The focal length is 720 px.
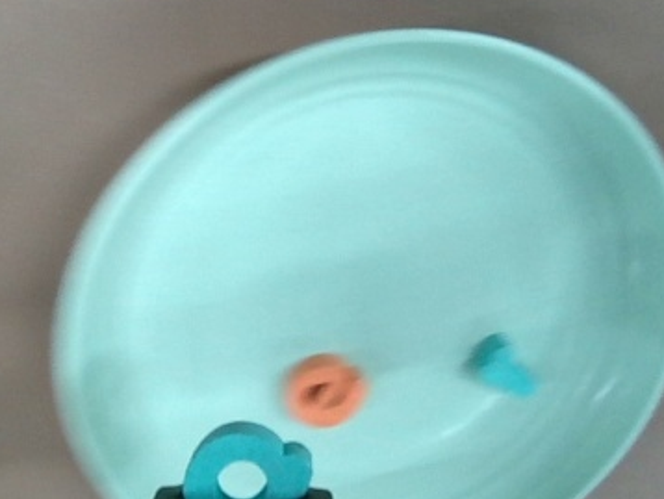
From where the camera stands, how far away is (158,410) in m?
0.23

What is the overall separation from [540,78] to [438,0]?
0.123 feet

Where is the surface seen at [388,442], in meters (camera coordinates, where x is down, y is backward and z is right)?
(0.071, -0.263, 0.021)

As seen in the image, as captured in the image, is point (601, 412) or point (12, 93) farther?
point (601, 412)

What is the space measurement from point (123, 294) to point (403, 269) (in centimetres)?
8.9

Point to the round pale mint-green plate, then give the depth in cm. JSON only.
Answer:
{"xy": [251, 193], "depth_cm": 21.4}

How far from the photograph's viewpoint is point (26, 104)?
201 millimetres

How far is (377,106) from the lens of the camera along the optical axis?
0.688 feet

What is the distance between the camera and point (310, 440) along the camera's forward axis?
0.836 ft

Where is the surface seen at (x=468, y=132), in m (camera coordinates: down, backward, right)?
(-0.035, -0.218, 0.041)

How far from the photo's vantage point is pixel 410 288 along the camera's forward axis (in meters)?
0.24

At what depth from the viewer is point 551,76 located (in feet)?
0.67

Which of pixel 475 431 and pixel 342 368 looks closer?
pixel 342 368

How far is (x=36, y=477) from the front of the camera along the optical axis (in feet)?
0.81

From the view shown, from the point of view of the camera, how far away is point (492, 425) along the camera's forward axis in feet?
0.88

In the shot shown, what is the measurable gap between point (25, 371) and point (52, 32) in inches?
4.31

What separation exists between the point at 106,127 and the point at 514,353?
15.7 cm

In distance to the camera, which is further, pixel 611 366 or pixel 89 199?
pixel 611 366
